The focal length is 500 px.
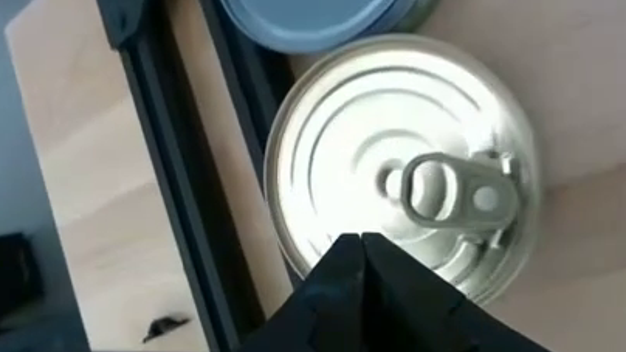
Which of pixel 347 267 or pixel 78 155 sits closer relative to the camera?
pixel 347 267

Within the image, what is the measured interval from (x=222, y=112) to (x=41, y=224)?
1732 millimetres

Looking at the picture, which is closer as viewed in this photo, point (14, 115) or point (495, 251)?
point (495, 251)

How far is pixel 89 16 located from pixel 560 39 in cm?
23.9

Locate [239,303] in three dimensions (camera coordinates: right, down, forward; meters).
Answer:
(-0.033, 0.057, 0.225)

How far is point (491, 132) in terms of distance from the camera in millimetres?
137

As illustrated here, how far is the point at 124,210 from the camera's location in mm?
275

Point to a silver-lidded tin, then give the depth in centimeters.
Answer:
(341, 149), 15.9 centimeters

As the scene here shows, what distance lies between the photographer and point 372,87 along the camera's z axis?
0.152 meters

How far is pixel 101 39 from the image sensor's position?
27.2 cm

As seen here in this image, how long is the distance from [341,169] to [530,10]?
0.268ft

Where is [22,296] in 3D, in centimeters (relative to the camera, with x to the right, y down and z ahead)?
(-92.5, 38.5, 156.5)

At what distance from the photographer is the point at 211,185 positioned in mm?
232

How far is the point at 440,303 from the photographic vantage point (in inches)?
2.89

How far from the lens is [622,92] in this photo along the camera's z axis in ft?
0.507

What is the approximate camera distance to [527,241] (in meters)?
0.140

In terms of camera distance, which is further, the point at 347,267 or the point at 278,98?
the point at 278,98

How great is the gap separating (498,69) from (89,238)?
0.794ft

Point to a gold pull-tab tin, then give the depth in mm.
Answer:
(409,188), 149 mm
